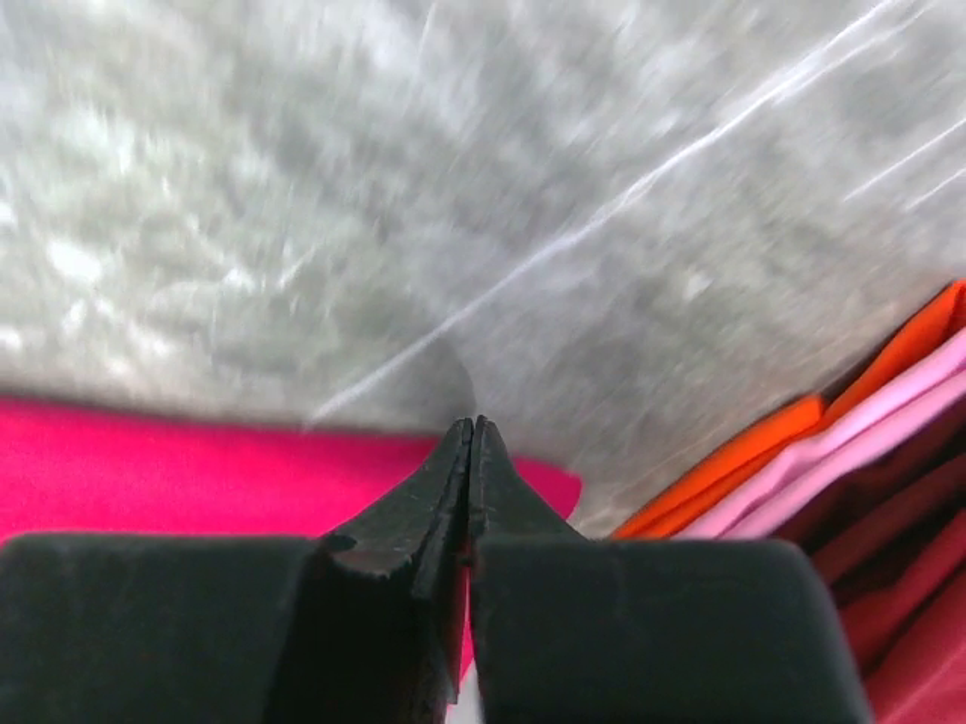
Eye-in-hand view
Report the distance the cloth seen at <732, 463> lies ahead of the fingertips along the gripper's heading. 1.7 cm forward.
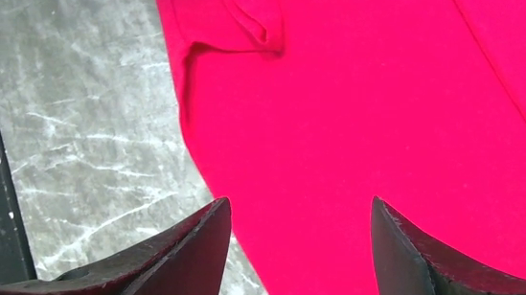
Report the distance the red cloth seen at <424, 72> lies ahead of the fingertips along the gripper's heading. 18.1 cm forward.
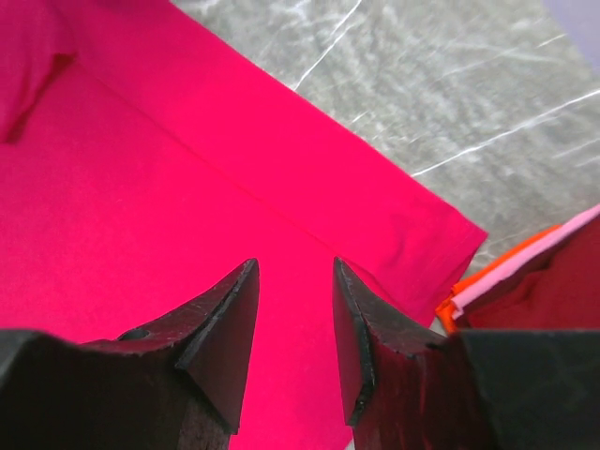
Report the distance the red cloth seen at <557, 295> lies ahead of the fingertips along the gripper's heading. 5.5 cm forward.
